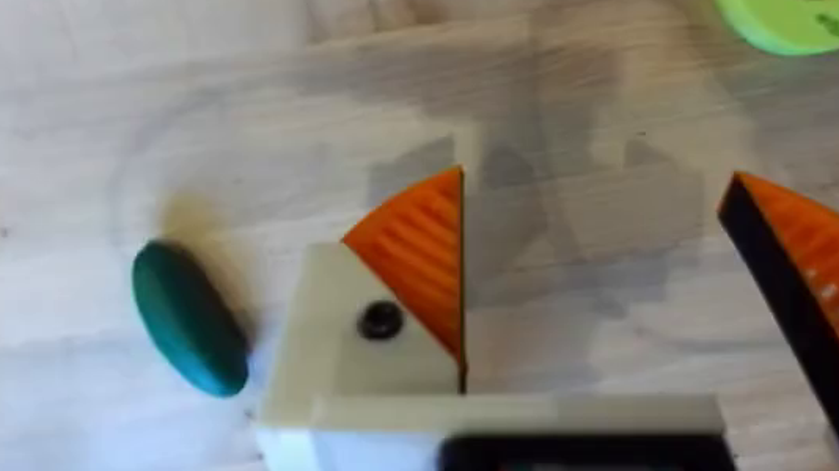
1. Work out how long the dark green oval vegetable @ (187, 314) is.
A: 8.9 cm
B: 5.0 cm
A
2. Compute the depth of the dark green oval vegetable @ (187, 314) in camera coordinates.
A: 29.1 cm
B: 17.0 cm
A
